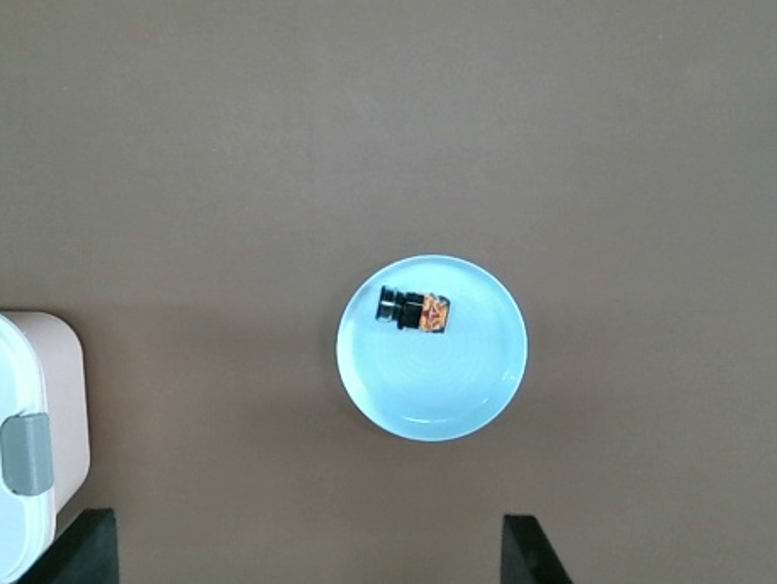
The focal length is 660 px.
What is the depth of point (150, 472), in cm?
68.5
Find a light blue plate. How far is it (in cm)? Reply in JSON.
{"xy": [424, 386], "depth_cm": 65.8}
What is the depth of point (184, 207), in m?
0.650
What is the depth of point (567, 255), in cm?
64.0
